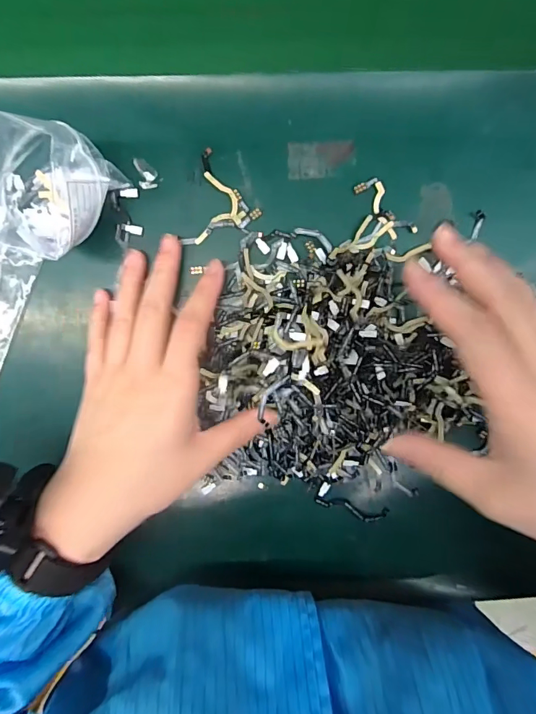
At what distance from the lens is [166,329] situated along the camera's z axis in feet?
0.869

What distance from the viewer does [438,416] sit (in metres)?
0.297

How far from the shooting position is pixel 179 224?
28.8 centimetres

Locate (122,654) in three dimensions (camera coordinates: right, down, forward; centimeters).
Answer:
(-8.5, 17.4, 25.6)

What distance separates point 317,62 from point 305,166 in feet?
0.346

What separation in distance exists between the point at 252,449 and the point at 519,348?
0.174 m

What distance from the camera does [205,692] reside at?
21.0 cm

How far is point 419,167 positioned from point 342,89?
7.1cm

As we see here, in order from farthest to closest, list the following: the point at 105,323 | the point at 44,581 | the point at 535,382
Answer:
1. the point at 105,323
2. the point at 44,581
3. the point at 535,382

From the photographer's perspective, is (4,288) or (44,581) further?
(4,288)

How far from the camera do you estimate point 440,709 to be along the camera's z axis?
0.671 ft

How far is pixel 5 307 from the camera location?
292 millimetres

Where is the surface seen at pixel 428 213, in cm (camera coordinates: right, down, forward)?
(10.6, -9.5, 28.9)

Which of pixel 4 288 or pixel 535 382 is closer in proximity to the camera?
pixel 535 382

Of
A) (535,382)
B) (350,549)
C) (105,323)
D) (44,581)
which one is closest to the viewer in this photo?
(535,382)

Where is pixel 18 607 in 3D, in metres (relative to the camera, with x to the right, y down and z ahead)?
(-0.134, 0.135, 0.236)

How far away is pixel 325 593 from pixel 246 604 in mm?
90

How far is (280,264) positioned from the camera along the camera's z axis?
0.951ft

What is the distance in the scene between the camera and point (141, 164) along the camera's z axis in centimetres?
28.4

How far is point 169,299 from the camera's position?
0.271m

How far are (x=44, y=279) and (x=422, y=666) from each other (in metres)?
0.315

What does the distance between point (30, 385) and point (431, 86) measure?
331 millimetres

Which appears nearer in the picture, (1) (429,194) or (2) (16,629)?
(2) (16,629)
